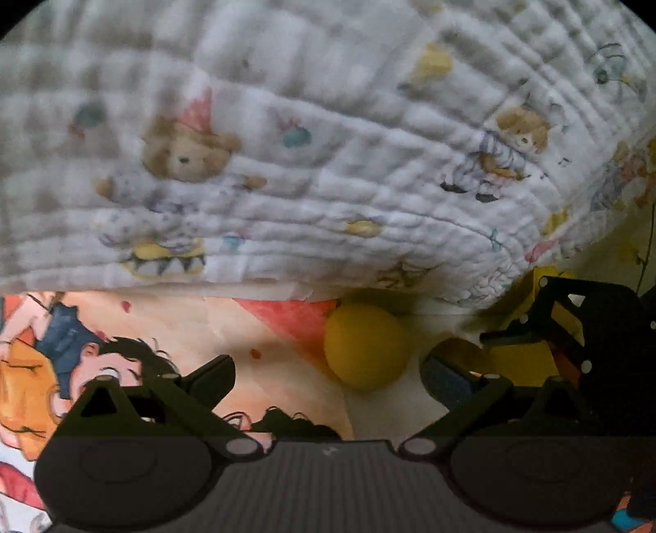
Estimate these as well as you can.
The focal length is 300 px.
Q1. Estimate how far from the lens the yellow round fruit is.
A: 10.4 inches
B: 7.4 inches
A1. B

Q2. How broad is the yellow round fruit?
A: 1.0 inches
B: 2.2 inches
A2. B

